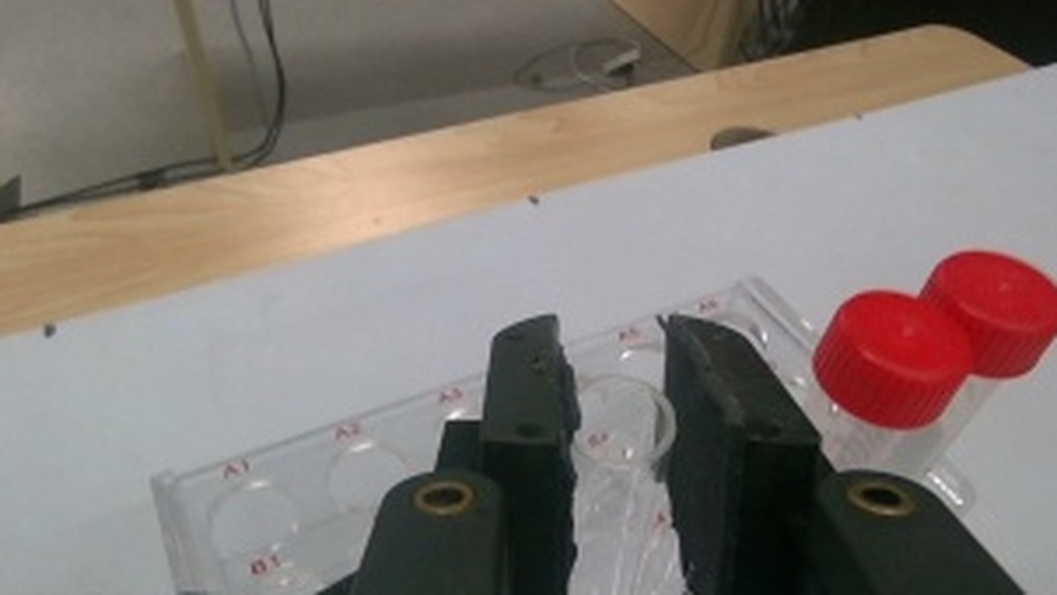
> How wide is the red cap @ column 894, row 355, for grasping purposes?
2.0 centimetres
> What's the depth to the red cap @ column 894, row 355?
11.1 centimetres
